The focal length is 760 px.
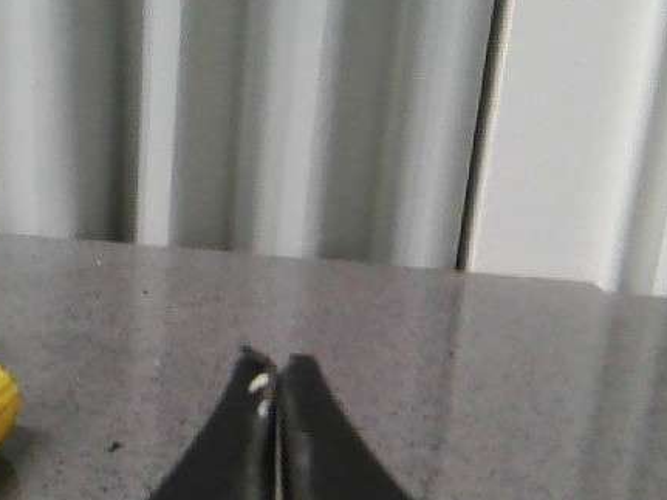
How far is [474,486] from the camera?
0.372 metres

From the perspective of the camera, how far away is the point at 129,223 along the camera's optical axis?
71.4 centimetres

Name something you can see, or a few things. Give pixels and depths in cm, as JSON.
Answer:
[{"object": "pale curtain", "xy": [167, 30], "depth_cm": 64.7}]

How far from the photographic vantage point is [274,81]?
676mm

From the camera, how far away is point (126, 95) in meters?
0.691

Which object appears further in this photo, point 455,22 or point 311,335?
point 455,22

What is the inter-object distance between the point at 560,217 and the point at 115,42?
17.44 inches

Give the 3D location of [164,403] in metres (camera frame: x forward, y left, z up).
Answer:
(0.412, 0.091, -0.083)

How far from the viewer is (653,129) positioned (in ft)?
2.232

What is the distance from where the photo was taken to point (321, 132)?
68.3 cm

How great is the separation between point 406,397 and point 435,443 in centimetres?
5.1

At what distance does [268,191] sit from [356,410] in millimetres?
319

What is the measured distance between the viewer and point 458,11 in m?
0.669

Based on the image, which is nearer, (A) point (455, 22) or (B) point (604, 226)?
(A) point (455, 22)

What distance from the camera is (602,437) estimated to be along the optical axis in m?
0.436

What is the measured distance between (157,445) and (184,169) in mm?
365

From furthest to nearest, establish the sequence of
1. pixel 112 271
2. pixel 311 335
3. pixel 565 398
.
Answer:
pixel 112 271 > pixel 311 335 > pixel 565 398

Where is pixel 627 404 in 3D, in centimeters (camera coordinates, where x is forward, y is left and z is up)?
(48.1, -17.6, -9.2)
